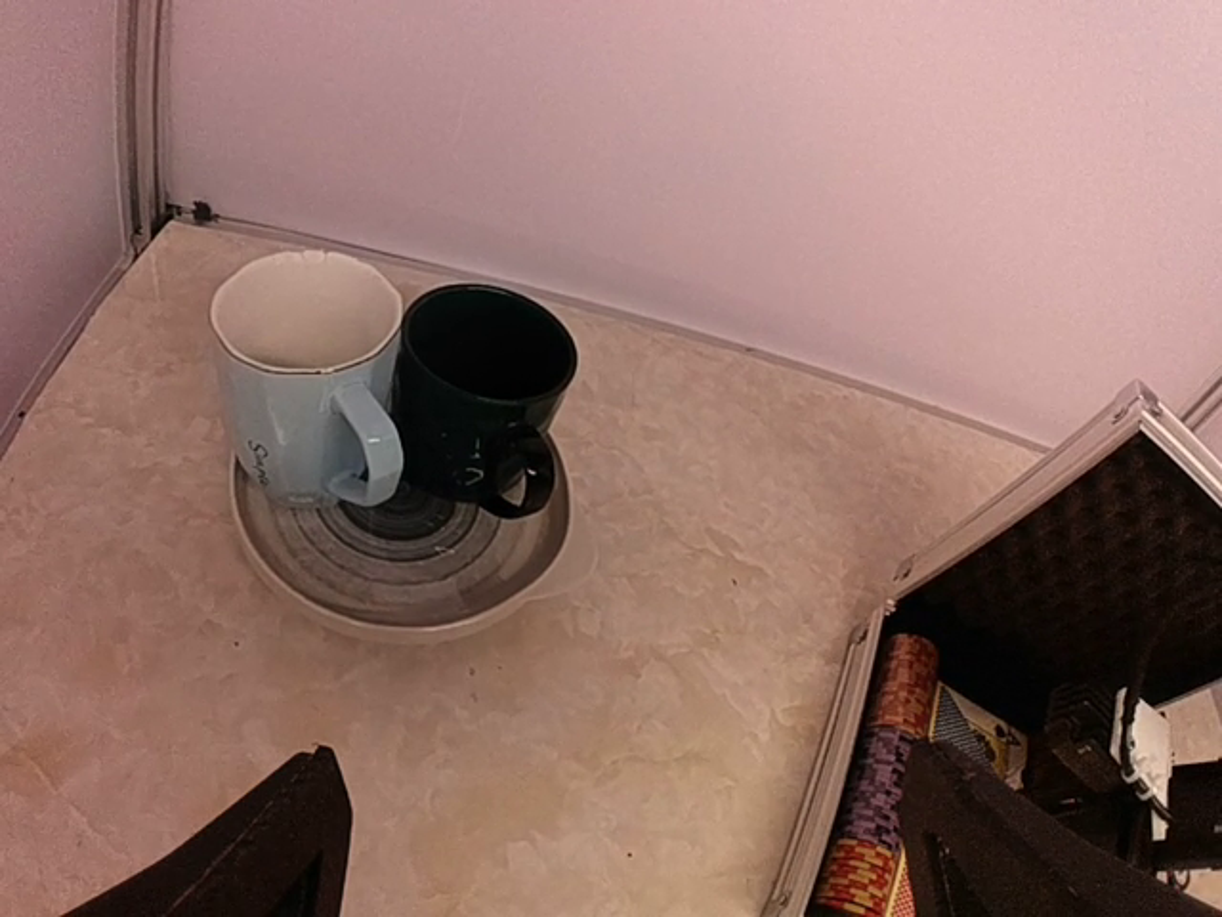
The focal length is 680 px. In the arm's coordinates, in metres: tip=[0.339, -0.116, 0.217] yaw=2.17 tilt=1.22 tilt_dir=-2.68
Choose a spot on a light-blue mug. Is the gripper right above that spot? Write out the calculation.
Light-blue mug: pixel (302, 319)
Spot straight below the gripper: (444, 895)
Offset right in the image: about -0.112 m
Offset up in the image: about 0.218 m
Image right, in the arm's axes = (cos(yaw), sin(yaw)) = (cos(2.17), sin(2.17)) = (-0.564, 0.826)
Image up, in the arm's axes = (-sin(yaw), cos(yaw)) = (-0.826, -0.564)
Move = offset right * image right + offset up * image up = -0.112 * (-0.564, 0.826) + 0.218 * (-0.826, -0.564) = (-0.117, -0.215) m
Goal = tip + move = (0.339, -0.116) + (-0.117, -0.215) = (0.222, -0.331) m
Distance to move = sqrt((-0.117)^2 + (-0.215)^2) = 0.245 m
Lined up (within 0.02 m)? 0.245 >= 0.02, so no
